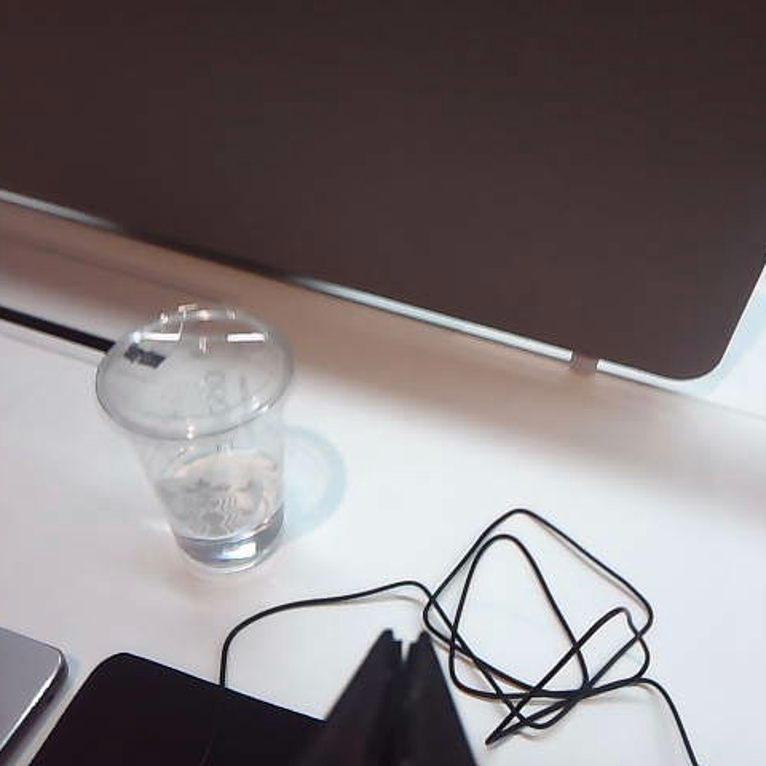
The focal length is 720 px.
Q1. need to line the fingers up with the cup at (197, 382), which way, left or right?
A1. Left.

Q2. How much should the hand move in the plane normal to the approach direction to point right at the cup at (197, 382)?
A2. 138 mm left; 112 mm down.

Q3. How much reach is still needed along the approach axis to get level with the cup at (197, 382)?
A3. 249 mm.

